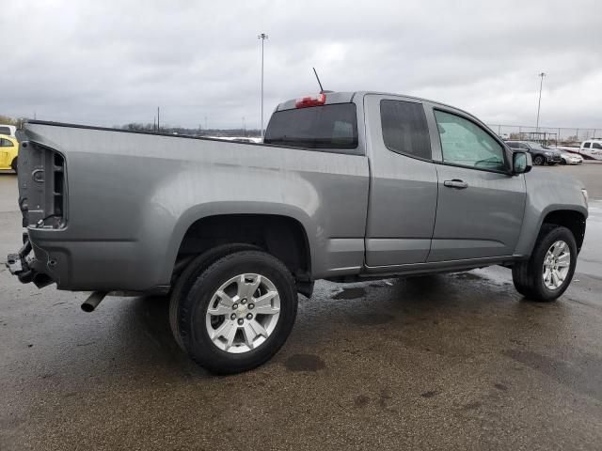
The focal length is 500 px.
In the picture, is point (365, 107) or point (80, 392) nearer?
point (80, 392)

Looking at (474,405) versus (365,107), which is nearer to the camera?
(474,405)

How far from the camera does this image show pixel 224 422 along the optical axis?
8.96ft

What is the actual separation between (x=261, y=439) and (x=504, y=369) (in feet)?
6.05

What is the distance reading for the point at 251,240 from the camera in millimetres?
3621

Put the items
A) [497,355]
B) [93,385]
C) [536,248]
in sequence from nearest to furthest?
[93,385] < [497,355] < [536,248]

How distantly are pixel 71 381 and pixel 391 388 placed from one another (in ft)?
6.60

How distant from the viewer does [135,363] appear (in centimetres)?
344

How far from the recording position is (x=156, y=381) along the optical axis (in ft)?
10.5

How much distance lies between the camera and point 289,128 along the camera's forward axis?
4.65 m

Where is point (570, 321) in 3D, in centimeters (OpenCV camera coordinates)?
(244, 87, 454)

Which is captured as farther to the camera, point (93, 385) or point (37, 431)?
point (93, 385)

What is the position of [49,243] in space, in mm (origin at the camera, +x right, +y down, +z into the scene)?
(-1341, 98, 2674)

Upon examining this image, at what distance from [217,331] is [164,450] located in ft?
2.79

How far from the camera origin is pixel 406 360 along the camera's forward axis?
359cm

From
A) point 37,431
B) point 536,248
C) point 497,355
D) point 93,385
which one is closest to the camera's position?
point 37,431

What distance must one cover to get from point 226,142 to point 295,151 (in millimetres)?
506

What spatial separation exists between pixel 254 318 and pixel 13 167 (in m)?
17.3

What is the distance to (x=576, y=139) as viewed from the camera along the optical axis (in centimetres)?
6069

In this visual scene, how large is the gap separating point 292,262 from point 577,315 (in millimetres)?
2914

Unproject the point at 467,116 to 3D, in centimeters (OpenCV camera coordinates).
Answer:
(151, -100, 456)

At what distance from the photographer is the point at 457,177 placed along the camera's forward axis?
13.8ft

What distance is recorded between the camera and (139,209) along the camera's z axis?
2.79m
